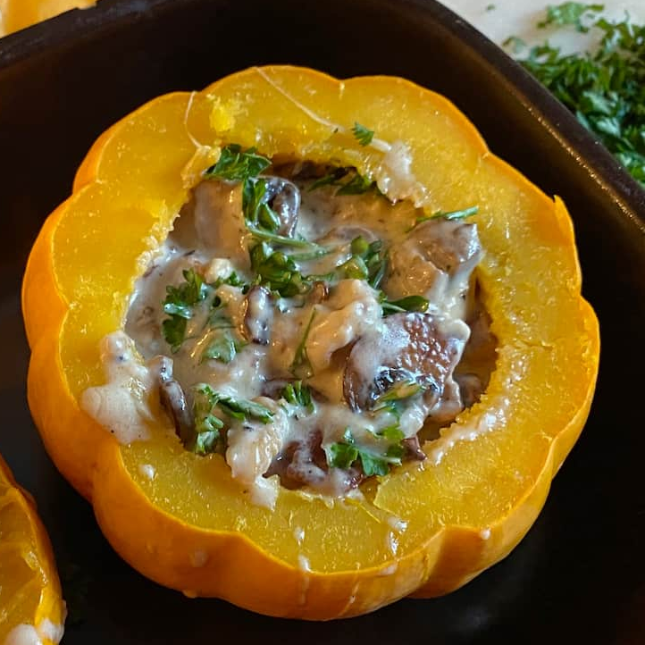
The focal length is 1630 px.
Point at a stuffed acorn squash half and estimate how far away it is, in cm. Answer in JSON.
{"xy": [306, 341], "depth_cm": 35.5}
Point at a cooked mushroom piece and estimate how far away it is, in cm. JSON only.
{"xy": [400, 359], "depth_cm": 35.4}
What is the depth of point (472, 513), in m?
0.349
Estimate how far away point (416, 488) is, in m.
0.350
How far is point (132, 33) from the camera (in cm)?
42.5
